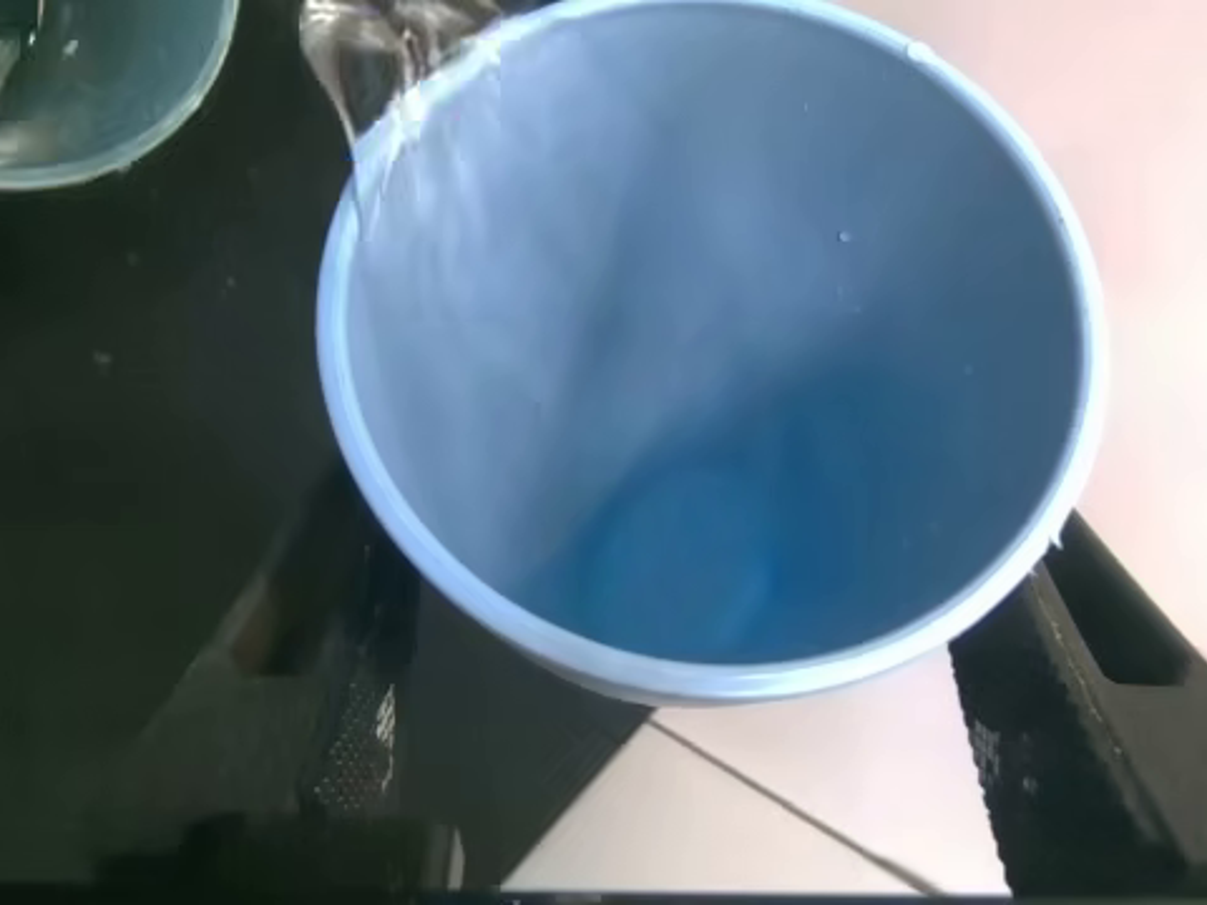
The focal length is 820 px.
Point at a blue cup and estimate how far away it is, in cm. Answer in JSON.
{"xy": [722, 378], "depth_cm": 13.4}
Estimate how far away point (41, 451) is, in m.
0.21
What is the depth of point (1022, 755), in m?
0.08
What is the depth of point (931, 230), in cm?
10.0
